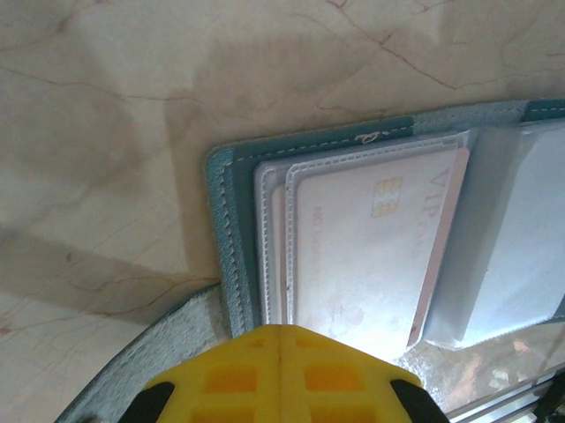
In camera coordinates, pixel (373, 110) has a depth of 9.3 centimetres.
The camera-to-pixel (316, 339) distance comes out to 8.0 centimetres.
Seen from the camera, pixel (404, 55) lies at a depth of 8.9 centimetres.
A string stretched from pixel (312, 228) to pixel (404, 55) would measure 5.1 centimetres.
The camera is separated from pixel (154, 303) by 9.6 centimetres.
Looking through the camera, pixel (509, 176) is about 10.1 centimetres away.
